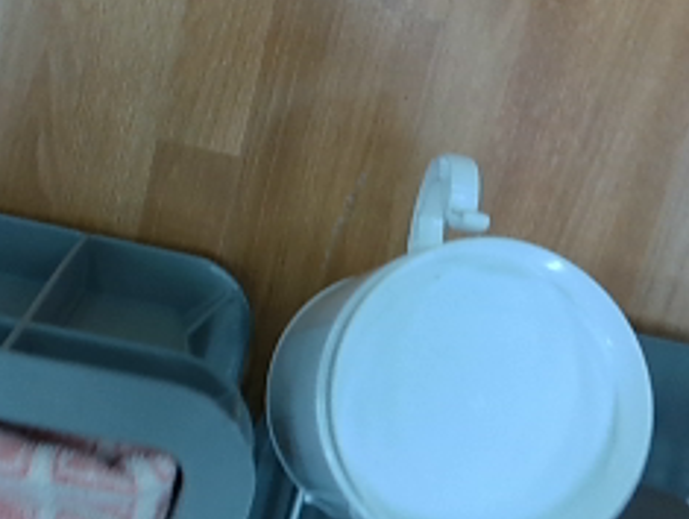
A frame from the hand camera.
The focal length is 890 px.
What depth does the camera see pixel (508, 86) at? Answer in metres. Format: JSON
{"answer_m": 0.300}
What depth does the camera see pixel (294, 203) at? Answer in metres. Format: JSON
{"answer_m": 0.303}
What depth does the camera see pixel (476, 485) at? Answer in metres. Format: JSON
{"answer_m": 0.182}
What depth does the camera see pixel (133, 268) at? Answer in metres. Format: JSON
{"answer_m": 0.289}
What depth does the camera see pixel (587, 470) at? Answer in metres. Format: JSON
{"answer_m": 0.185}
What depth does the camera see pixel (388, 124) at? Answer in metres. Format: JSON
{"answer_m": 0.299}
